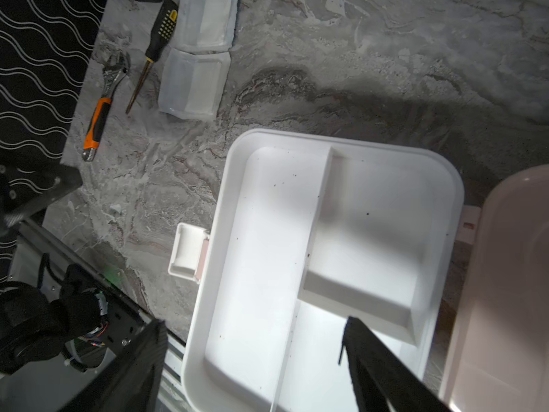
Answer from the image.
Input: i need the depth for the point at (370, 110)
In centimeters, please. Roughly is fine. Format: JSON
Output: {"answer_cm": 29}
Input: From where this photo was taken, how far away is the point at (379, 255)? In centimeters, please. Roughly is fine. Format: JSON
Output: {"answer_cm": 17}
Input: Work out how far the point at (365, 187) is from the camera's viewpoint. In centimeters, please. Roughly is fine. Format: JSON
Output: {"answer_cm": 18}
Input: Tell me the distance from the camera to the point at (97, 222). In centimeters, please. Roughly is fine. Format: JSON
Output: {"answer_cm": 41}
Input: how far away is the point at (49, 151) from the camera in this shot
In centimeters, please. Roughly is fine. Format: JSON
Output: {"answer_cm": 49}
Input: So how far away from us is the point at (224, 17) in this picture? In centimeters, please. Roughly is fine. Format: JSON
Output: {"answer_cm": 35}
